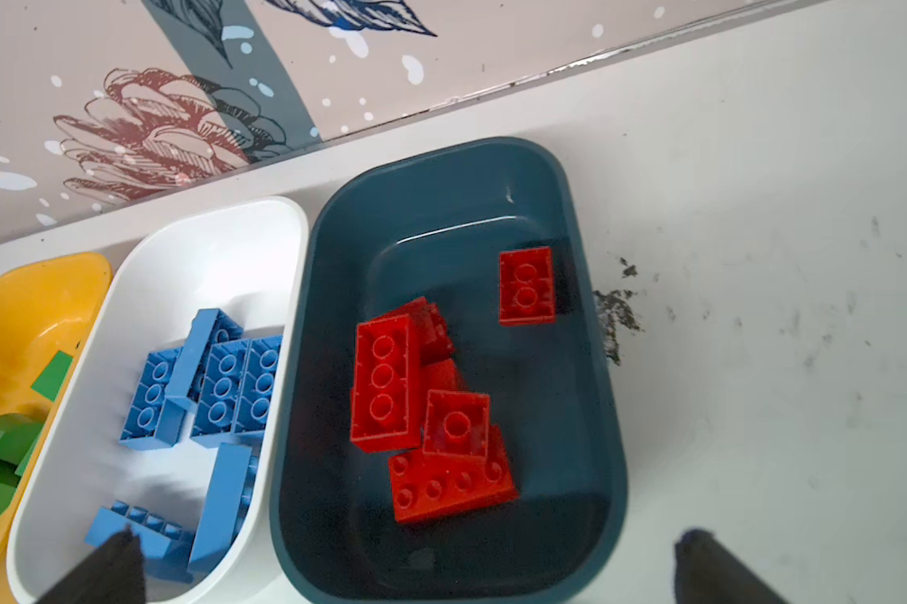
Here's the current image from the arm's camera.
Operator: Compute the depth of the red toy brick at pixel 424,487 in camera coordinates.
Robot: Roughly 27.8 centimeters.
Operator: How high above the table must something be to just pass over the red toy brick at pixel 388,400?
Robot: Its top is 5.7 centimeters up.
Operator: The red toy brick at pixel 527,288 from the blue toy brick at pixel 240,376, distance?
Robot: ~20.0 centimeters
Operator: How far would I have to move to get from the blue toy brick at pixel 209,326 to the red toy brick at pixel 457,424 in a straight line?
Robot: About 20.1 centimeters, straight-line.
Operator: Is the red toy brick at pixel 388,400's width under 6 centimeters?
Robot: Yep.
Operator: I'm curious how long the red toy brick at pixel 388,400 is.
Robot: That's around 6.8 centimeters.
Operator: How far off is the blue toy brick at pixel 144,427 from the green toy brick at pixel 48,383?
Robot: Close to 10.2 centimeters.
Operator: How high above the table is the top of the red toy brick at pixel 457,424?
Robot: Its top is 4.7 centimeters up.
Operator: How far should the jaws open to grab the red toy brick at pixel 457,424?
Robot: Something like 3.3 centimeters.
